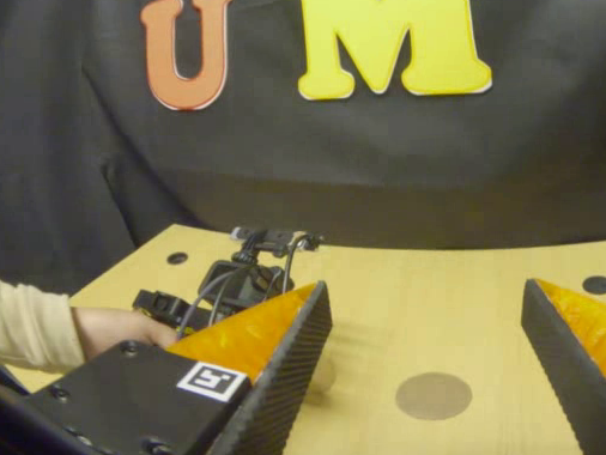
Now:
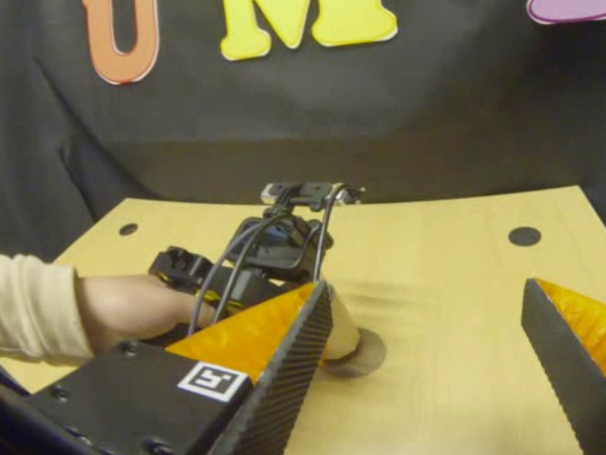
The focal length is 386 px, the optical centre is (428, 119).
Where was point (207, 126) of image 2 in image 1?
[277, 163]
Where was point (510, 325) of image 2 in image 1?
hidden
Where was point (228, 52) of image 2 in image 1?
[306, 90]
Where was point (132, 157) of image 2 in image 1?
[185, 185]
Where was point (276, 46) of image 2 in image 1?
[360, 89]
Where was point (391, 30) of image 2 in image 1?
[485, 83]
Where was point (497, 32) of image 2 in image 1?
[591, 92]
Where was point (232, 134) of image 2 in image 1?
[305, 174]
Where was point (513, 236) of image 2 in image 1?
[587, 284]
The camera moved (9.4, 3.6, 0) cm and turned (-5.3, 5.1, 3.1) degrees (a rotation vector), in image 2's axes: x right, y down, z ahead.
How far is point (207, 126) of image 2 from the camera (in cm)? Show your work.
Match in image 1: (277, 163)
Lens distortion: too large to triangulate
Depth ≈ 70.4 cm
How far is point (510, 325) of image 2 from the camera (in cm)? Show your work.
Match in image 1: hidden, so can't triangulate
Depth ≈ 39.9 cm
